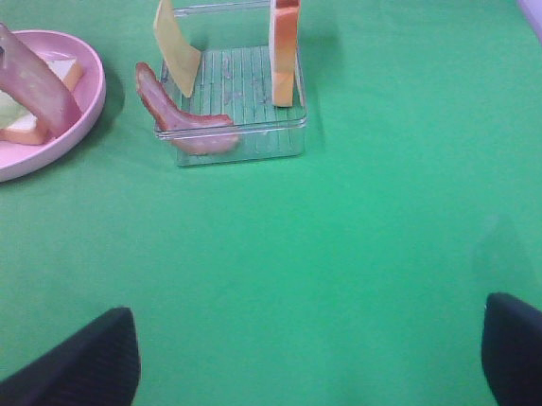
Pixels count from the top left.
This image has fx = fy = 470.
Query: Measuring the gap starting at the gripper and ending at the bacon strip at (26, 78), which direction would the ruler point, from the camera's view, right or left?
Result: Left.
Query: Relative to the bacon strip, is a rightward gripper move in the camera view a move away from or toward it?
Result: Away from.
